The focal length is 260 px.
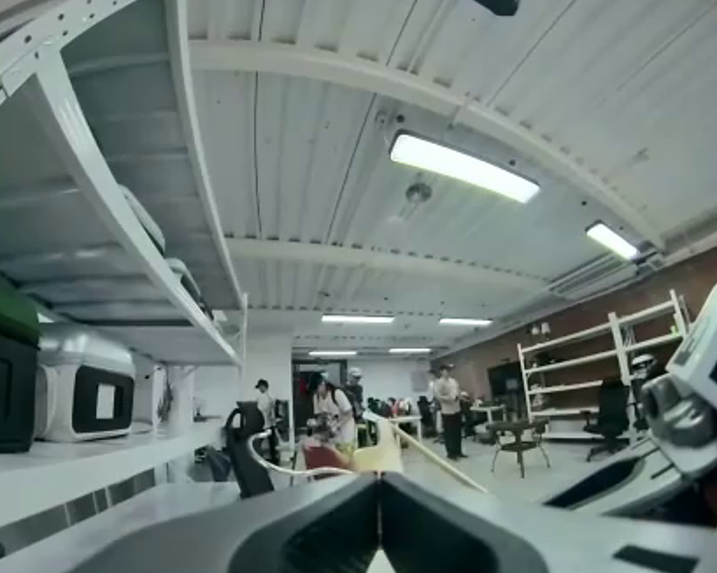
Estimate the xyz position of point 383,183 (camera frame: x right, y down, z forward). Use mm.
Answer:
(198, -886, 2244)

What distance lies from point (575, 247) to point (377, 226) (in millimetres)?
2675

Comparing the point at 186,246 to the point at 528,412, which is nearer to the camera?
the point at 186,246

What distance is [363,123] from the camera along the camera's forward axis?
5.744 feet

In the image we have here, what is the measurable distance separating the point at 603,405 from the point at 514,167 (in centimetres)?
325.5

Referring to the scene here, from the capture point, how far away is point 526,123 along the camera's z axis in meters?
1.630

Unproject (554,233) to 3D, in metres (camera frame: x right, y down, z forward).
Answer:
(2.324, -0.735, 2.744)

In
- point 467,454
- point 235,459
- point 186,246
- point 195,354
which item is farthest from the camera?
point 467,454

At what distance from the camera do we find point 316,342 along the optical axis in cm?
524.2

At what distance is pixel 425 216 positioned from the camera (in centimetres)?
261.8

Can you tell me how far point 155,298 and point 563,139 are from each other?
8.809ft

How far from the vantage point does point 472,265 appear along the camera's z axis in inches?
136.36

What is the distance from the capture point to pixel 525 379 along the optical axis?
4146 millimetres

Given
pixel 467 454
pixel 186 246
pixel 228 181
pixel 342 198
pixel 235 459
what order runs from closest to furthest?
pixel 235 459 < pixel 186 246 < pixel 228 181 < pixel 342 198 < pixel 467 454

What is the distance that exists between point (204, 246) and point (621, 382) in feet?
15.148

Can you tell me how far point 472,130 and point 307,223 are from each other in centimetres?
166.8

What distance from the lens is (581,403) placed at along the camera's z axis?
10.453ft

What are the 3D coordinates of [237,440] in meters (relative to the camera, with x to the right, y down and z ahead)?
(-0.531, 0.630, 0.948)

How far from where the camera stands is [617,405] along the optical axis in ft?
7.423

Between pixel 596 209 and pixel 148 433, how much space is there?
3.849 meters

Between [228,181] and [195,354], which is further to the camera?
[228,181]

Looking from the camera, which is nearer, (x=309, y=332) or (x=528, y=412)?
(x=528, y=412)

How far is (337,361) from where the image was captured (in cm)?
528.3
